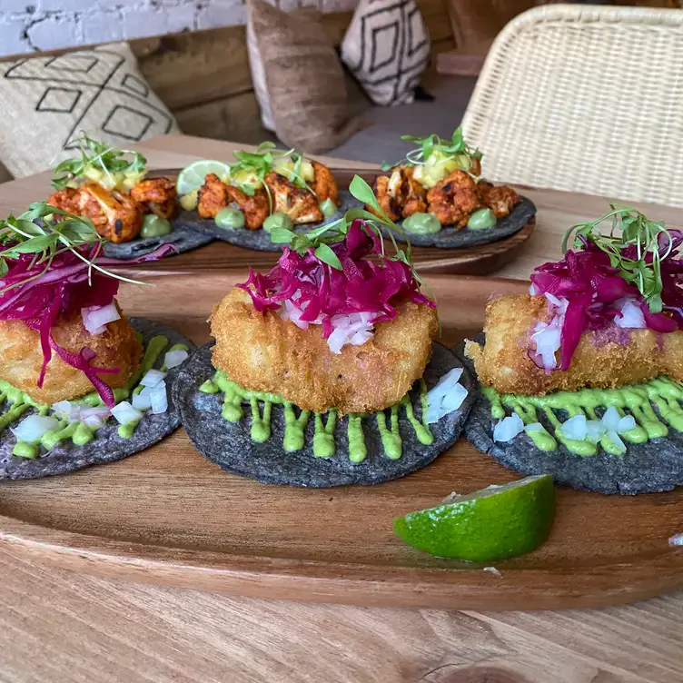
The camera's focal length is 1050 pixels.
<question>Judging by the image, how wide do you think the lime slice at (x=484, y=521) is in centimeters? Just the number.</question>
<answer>2.5</answer>
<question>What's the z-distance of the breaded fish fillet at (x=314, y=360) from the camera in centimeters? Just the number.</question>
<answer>44.6</answer>
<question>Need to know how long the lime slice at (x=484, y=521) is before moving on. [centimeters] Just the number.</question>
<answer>5.5</answer>
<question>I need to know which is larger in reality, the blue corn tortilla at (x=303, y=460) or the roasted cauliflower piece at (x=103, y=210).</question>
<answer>blue corn tortilla</answer>
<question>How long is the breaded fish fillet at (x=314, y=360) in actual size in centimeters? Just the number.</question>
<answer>9.0</answer>
